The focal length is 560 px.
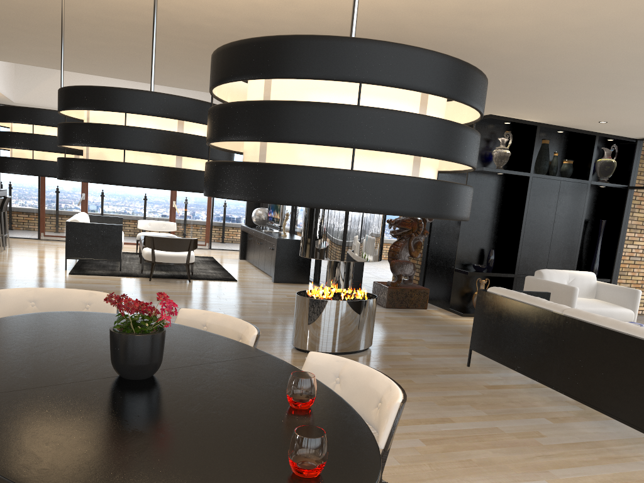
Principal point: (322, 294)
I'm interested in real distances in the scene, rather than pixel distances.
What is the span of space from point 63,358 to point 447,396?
3083mm

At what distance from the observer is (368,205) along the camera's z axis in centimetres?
88

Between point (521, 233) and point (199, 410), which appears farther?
point (521, 233)

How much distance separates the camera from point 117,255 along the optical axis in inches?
343

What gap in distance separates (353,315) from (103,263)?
5824 mm

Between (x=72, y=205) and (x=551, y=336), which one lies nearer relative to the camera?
(x=551, y=336)

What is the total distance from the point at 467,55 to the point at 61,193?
10020 millimetres

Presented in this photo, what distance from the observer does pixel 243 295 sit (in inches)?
308

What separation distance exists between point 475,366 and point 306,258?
179 inches

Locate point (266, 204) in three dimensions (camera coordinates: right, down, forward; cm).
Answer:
(-131, -212, 1308)

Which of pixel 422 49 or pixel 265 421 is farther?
pixel 265 421

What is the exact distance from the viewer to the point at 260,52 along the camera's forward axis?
884 millimetres

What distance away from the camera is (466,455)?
3.35m

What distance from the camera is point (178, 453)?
1.40 metres

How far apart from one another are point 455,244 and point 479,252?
401 millimetres

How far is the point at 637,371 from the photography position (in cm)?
354

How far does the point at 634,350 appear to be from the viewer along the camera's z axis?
3.57 m

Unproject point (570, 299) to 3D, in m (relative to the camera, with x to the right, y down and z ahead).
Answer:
(2.73, 0.05, 6.11)

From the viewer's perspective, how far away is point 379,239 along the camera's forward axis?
5282mm

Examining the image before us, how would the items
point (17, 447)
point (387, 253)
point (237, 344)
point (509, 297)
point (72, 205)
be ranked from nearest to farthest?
1. point (17, 447)
2. point (237, 344)
3. point (509, 297)
4. point (387, 253)
5. point (72, 205)

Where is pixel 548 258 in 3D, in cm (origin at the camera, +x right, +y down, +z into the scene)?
(328, -53, 806)

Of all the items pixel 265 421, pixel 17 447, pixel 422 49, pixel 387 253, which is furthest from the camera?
pixel 387 253

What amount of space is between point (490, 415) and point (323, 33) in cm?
324
